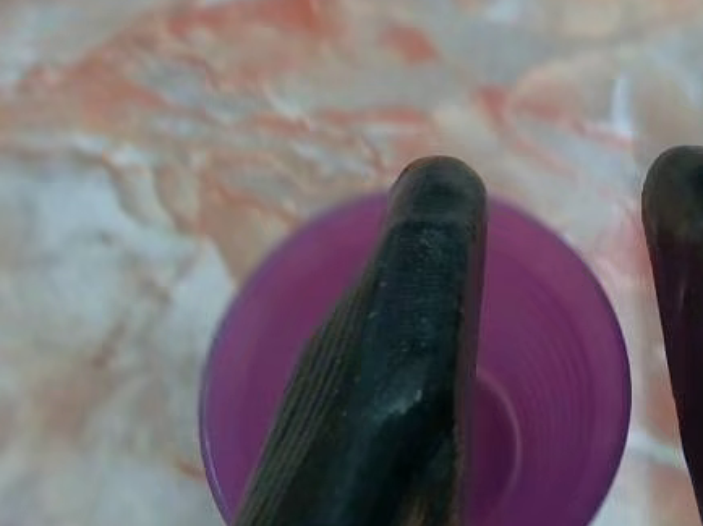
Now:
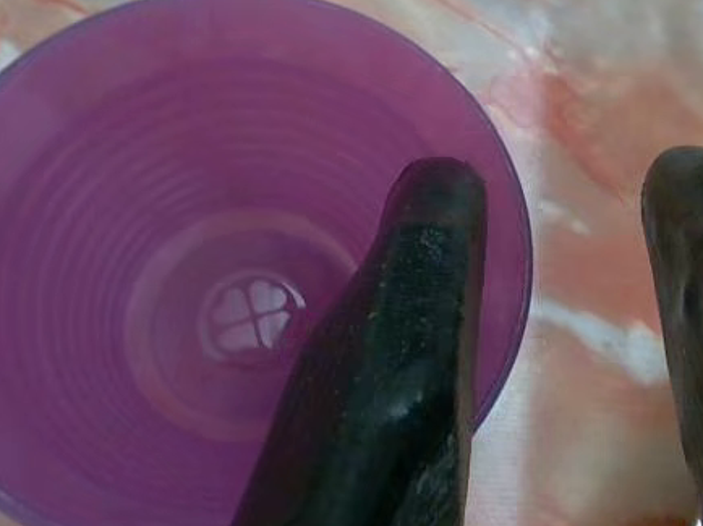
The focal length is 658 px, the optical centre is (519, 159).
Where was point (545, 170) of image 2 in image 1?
[656, 315]
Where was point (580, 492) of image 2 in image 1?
out of view
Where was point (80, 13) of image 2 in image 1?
[260, 209]
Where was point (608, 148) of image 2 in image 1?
out of view
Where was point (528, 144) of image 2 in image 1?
[635, 292]
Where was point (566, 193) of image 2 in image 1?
hidden
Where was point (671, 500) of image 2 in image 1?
out of view
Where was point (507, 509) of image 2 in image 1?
out of view
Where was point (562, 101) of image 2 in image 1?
hidden
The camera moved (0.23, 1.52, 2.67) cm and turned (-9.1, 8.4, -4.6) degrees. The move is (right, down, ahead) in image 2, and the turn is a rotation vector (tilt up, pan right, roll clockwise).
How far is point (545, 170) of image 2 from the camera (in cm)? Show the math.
Same point in image 1: (656, 315)
Lens distortion: small
With the camera's turn undone = (656, 315) rotated by (9.1, -8.4, 4.6) degrees = (547, 212)
Shift in y = 212 − 170 = 42 px
Pixels from centre = 212 − 159 = 53 px
Depth = (focal length × move down − pixels from centre × move ahead) / shift = (658 × 1.52 − 53 × 2.67) / 42 = (1000.16 − 141.51) / 42 = 858.65 / 42 = 20.4 cm
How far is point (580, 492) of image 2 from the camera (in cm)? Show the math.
Same point in image 1: out of view, so can't triangulate
Depth ≈ 16.1 cm
